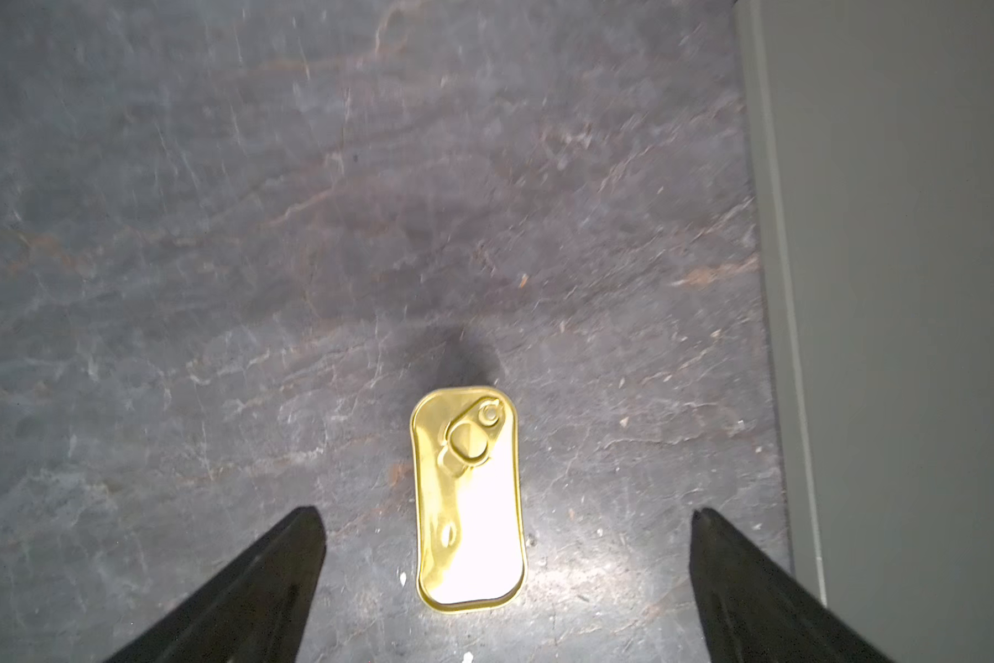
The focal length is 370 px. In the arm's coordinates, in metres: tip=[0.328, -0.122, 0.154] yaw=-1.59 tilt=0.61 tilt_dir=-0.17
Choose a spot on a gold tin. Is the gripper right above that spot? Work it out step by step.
Gold tin: at (463, 422)
Where the gripper would land: (477, 454)
Gap right in the picture: about -0.007 m
Gap up in the picture: about 0.015 m
Picture right, in the arm's axes = (cos(yaw), sin(yaw)) = (cos(-1.59), sin(-1.59)) = (-0.019, -1.000)
Picture up, in the arm's axes = (-sin(yaw), cos(yaw)) = (1.000, -0.019)
Move = gap right * picture right + gap up * picture up = -0.007 * (-0.019, -1.000) + 0.015 * (1.000, -0.019) = (0.015, 0.007) m
Target = tip + move = (0.328, -0.122) + (0.015, 0.007) = (0.343, -0.115) m
Length of the move = sqrt(0.015^2 + 0.007^2) = 0.017 m
Lined up (within 0.02 m)? 0.017 < 0.02, so yes
